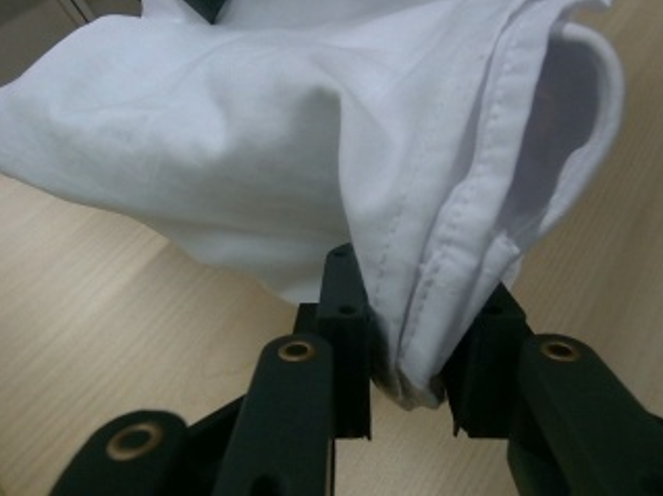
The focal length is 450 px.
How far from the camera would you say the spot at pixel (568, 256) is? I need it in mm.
184 mm.

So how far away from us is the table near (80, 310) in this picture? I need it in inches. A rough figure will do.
10 in.

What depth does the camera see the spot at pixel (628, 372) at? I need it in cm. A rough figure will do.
15 cm.

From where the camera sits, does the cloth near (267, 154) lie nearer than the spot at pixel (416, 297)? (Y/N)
N.

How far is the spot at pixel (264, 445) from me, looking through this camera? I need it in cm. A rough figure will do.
5 cm.

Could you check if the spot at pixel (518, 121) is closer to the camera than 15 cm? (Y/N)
Y.

